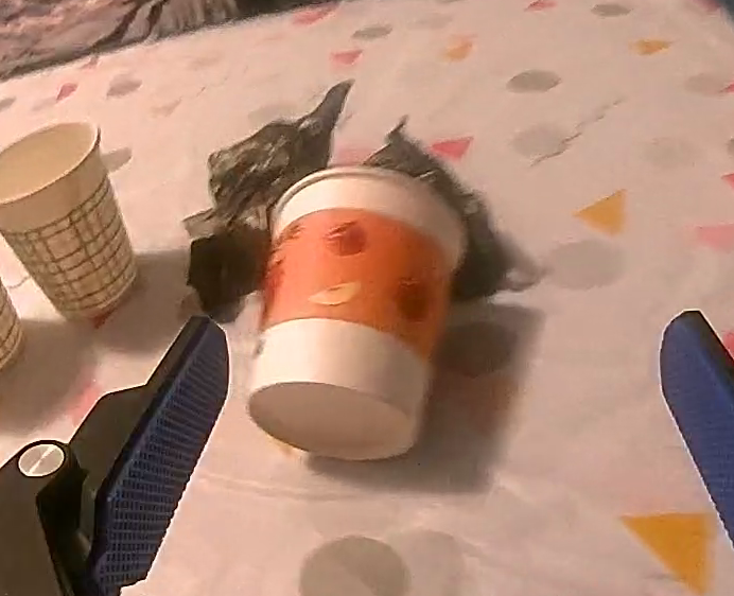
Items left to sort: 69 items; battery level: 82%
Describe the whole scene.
An open gripper with blue-lined jaws is over a pale cloth printed with colourful triangles and grey dots. Between and beyond the jaws is a white container with an orange band, with crumpled dark material behind it. Cups with a grid pattern stand at the left.

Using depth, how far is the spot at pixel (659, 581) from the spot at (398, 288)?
12 cm

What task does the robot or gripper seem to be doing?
It seems to be getting ready to pick up an item from the cloth-covered surface.

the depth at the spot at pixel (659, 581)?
16 cm

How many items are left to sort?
There are 69 items left to sort.

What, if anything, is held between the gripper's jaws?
Nothing, the jaws are open.

